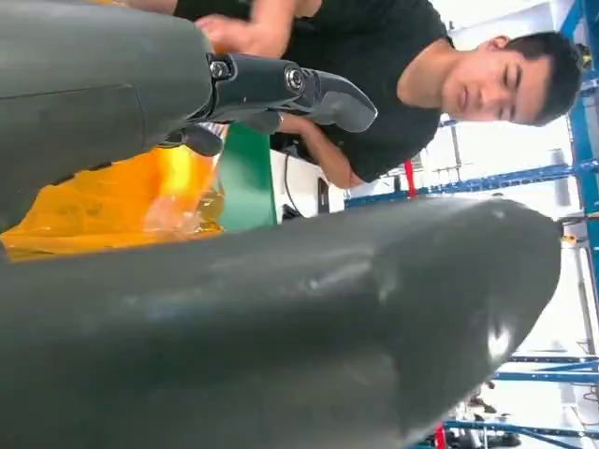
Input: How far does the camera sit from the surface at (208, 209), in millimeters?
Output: 640
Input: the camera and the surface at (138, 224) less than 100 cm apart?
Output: Yes.
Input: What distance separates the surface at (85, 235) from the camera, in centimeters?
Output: 40.2
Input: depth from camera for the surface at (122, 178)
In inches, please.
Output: 17.6
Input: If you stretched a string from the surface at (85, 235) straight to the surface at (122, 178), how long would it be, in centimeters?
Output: 8.1
